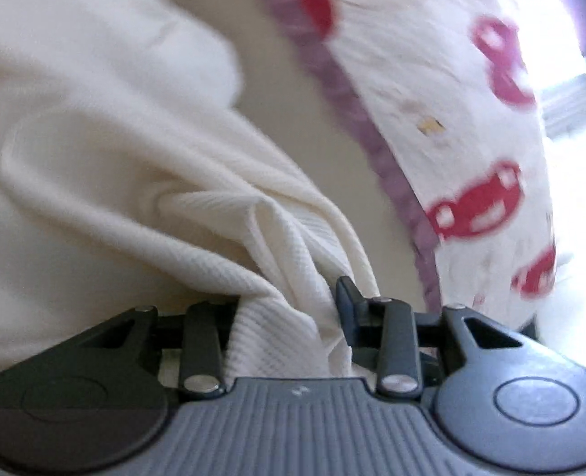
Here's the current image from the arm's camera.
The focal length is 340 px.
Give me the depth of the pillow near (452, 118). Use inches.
21.3 inches
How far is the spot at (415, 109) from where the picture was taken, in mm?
533 millimetres
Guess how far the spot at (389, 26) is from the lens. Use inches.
17.4 inches
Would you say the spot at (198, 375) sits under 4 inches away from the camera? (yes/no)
yes
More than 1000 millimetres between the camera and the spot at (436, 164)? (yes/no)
no
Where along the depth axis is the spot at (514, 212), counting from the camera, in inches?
27.1 inches
